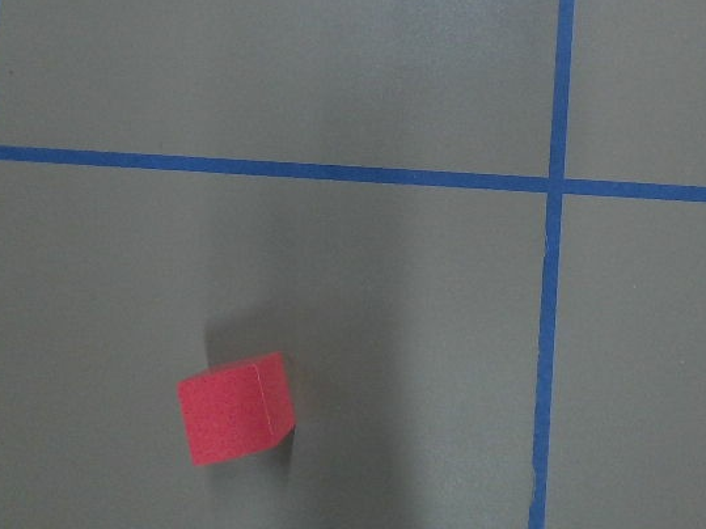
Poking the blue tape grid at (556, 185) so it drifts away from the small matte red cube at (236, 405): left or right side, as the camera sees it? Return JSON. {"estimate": "left"}
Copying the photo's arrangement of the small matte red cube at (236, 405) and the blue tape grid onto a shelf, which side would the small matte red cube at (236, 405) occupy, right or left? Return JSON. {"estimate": "left"}
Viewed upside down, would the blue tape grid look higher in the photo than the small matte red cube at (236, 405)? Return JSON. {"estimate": "no"}
